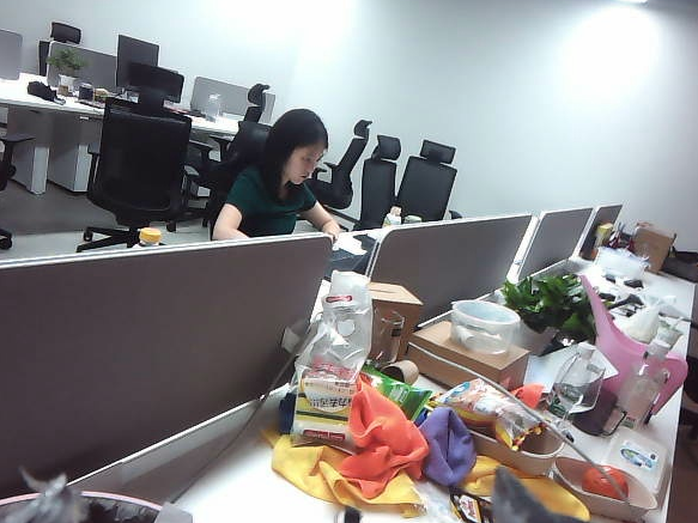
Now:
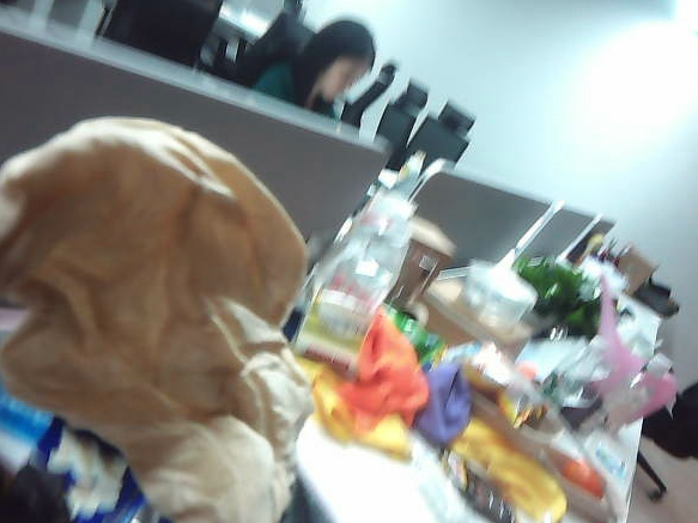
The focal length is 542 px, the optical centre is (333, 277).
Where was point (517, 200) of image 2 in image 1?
[494, 223]
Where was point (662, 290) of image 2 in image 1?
[691, 255]
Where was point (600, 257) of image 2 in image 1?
[612, 244]
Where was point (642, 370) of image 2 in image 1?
[645, 356]
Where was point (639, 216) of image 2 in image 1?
[641, 191]
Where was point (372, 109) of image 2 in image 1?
[357, 165]
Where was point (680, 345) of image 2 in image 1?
out of view
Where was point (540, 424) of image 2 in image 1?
[544, 441]
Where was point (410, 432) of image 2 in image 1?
[418, 485]
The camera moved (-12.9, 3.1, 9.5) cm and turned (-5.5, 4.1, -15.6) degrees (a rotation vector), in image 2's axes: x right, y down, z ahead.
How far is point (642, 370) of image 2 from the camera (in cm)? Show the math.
Match in image 1: (645, 356)
Lens distortion: small
Without the rotation = (645, 356) rotated by (5.5, -4.1, 15.6) degrees = (568, 374)
Shift in x = 568 − 642 = -74 px
Pixels from centre = 568 − 333 = 235 px
Depth = (focal length × move right − pixels from centre × move ahead) / shift = (542 × (-12.9) − 235 × 9.5) / (-74) = (-6991.8 − 2232.5) / (-74) = -9224.3 / (-74) = 124.7 cm
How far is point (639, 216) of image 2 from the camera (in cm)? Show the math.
Match in image 1: (641, 191)
Lens distortion: small
Without the rotation = (641, 191) rotated by (5.5, -4.1, 15.6) degrees = (614, 221)
Shift in x = 614 − 639 = -25 px
Pixels from centre = 614 − 333 = 281 px
Depth = (focal length × move right − pixels from centre × move ahead) / shift = (542 × (-12.9) − 281 × 9.5) / (-25) = (-6991.8 − 2669.5) / (-25) = -9661.3 / (-25) = 386.5 cm
